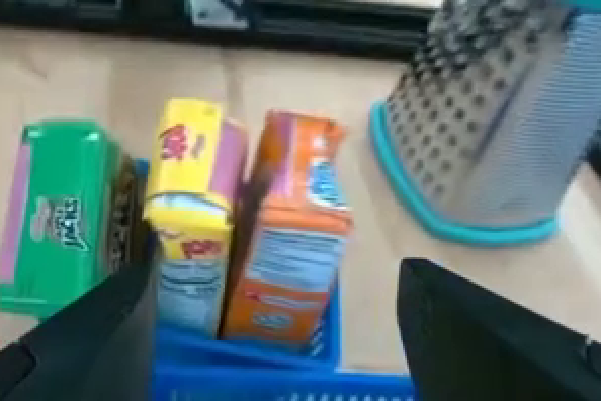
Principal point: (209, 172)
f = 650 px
**Camera-frame coordinates of the orange packet (x right, y down, z forward), in centimetres?**
(3.4, 2.1, 26.5)

